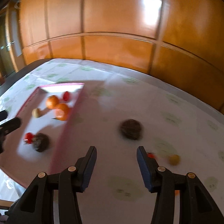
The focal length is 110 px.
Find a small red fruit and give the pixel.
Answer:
(150, 155)

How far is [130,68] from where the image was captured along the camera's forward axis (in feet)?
1.492

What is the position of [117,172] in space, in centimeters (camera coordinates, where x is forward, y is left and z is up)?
(16.8, -0.8, -10.9)

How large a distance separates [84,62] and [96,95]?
289 millimetres

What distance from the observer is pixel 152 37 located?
0.311 metres

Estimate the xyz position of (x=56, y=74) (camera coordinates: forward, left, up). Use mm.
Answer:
(419, 256, 176)

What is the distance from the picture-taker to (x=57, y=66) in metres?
0.500

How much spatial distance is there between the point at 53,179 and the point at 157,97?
33.4 cm

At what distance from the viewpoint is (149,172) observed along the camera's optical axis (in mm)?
69

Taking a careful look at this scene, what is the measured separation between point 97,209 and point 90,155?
122 mm

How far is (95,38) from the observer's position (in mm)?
430

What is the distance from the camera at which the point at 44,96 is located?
0.307m

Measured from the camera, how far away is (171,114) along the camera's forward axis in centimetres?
26.9

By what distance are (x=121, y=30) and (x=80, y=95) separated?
32.9cm

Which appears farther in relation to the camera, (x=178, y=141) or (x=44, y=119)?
(x=44, y=119)

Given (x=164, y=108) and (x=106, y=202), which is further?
(x=164, y=108)

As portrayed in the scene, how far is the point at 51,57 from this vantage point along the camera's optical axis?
0.686 m

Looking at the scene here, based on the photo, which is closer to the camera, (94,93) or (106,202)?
(106,202)
